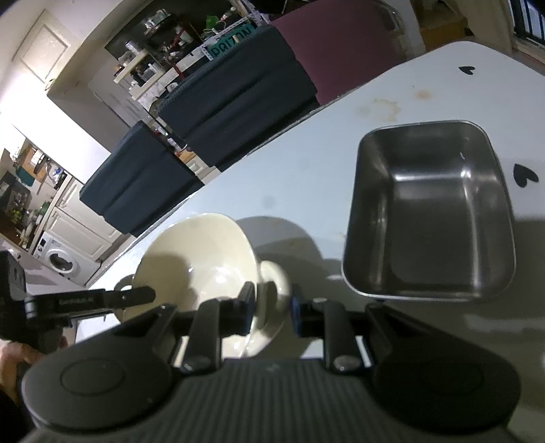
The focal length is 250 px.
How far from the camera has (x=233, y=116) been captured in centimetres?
62.1

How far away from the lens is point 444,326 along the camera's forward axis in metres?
0.130

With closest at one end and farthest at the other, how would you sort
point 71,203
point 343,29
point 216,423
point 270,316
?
1. point 216,423
2. point 270,316
3. point 343,29
4. point 71,203

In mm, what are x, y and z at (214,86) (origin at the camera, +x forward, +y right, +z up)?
(549, -147, 368)

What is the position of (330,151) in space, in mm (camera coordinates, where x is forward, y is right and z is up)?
(268, 64, 91)

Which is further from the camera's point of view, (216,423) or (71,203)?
(71,203)

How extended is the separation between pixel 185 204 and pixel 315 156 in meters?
0.215

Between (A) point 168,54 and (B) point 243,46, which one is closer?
(B) point 243,46

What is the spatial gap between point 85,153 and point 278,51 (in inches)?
70.36

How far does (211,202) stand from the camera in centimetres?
34.0

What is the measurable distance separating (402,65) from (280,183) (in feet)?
0.873

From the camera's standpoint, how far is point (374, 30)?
1142 mm

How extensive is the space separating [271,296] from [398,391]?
102 mm

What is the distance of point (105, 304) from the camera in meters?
0.183

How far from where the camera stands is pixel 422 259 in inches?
6.32

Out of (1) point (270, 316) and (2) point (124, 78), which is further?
(2) point (124, 78)

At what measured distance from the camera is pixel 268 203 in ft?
0.911

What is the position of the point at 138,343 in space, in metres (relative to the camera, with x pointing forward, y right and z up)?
(0.061, -0.039, -0.032)

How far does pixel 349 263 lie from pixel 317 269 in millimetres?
63

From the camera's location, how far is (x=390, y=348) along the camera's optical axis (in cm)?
6.0

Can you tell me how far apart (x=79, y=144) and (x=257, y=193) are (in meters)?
1.962

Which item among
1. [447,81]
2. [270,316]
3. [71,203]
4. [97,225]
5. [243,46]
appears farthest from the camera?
[97,225]

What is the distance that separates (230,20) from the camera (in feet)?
3.916
